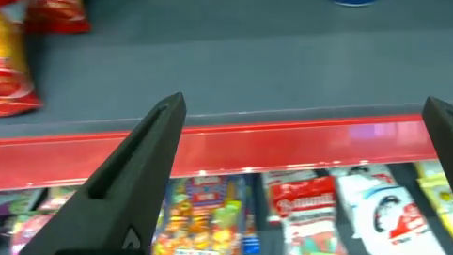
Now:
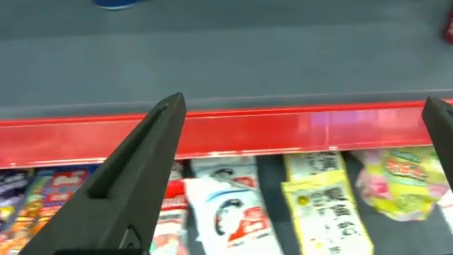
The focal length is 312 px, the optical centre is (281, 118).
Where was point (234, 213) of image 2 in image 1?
[394, 209]
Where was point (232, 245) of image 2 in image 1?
[397, 241]
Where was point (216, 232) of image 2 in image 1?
[375, 229]
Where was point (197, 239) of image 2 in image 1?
[354, 236]
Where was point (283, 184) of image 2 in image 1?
[419, 181]
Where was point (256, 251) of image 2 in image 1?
[421, 247]
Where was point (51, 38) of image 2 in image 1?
[322, 34]
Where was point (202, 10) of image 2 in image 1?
[441, 7]
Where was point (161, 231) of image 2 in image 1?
[319, 229]
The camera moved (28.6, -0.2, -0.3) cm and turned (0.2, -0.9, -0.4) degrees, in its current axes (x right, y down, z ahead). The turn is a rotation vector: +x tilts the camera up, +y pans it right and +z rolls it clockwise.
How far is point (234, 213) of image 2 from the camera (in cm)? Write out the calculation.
In image 1: (394, 209)
Lens distortion: small
With the camera's turn undone = (394, 209) rotated by (-0.2, 0.9, 0.4) degrees = (399, 212)
Shift in x = 399 - 234 = 165 px
Pixels from centre = 399 - 281 = 118 px
Depth = (focal length * move right - pixels from centre * move ahead) / shift = (312 * 28.6 - 118 * (-0.3)) / 165 = (8923.2 - (-35.4)) / 165 = 8958.6 / 165 = 54.3 cm
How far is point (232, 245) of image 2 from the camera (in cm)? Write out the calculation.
In image 1: (397, 241)
Lens distortion: small
With the camera's turn undone = (397, 241) rotated by (-0.2, 0.9, 0.4) degrees = (402, 244)
Shift in x = 402 - 232 = 170 px
Pixels from centre = 402 - 281 = 121 px
Depth = (focal length * move right - pixels from centre * move ahead) / shift = (312 * 28.6 - 121 * (-0.3)) / 170 = (8923.2 - (-36.3)) / 170 = 8959.5 / 170 = 52.7 cm
